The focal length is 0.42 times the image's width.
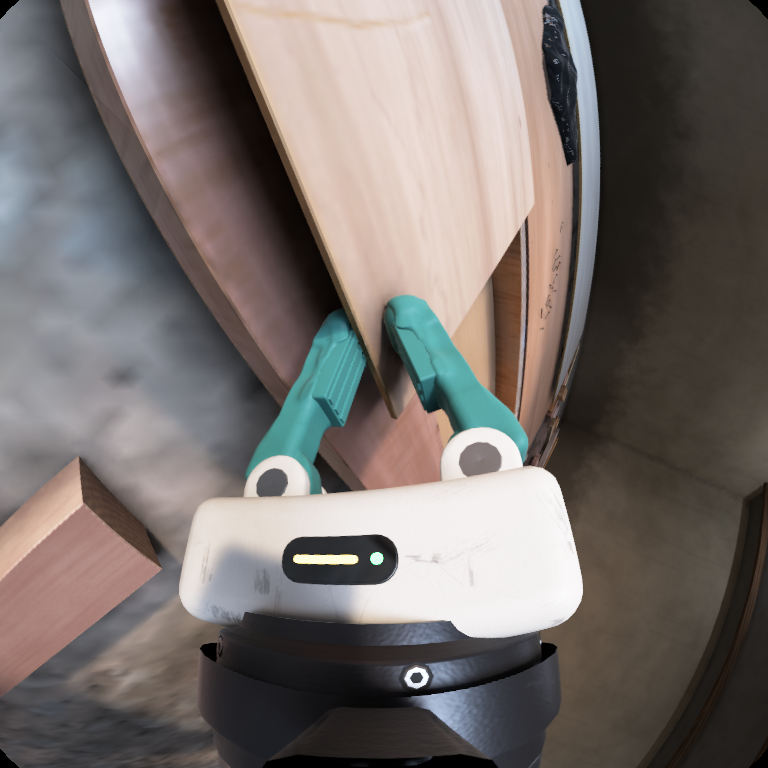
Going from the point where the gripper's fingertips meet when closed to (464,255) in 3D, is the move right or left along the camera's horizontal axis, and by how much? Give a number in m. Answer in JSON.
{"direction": "right", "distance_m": 0.044}

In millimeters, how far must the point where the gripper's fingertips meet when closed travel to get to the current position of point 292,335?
35

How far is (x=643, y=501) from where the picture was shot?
226.3 centimetres

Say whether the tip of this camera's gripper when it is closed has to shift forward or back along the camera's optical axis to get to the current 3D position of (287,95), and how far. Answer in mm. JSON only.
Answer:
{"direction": "back", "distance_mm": 67}

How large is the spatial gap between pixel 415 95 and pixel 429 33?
4.4 cm

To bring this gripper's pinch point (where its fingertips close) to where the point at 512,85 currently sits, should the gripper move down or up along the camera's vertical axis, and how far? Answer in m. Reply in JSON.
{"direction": "up", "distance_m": 0.215}

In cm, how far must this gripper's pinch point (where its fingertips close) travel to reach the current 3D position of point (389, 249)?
3.0

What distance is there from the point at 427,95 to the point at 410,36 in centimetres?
2.9

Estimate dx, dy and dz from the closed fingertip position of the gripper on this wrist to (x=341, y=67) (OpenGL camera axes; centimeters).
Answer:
(-1.0, 7.0, 6.1)

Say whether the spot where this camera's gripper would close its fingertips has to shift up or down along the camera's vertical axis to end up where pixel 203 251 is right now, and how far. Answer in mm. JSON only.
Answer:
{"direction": "up", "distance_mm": 19}

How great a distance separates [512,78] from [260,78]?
0.245 meters

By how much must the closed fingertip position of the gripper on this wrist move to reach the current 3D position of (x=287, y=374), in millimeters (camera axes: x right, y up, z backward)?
(-38, -19, -7)

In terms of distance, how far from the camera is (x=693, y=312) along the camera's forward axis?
1419mm

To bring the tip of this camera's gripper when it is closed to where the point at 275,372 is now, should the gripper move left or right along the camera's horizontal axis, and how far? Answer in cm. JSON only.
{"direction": "left", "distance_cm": 4.2}

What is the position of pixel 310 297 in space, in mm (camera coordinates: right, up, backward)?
(-30, 35, -123)

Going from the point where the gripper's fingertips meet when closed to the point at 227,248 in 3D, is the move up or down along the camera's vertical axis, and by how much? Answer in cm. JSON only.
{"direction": "up", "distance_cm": 2.2}

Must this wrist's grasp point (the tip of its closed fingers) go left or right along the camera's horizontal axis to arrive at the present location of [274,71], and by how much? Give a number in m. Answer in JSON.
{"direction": "left", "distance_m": 0.024}

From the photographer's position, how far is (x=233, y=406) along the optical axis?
0.662 feet

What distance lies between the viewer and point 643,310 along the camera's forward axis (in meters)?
1.732

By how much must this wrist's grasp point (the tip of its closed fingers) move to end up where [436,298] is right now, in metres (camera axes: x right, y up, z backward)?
(0.026, 0.017, -0.021)
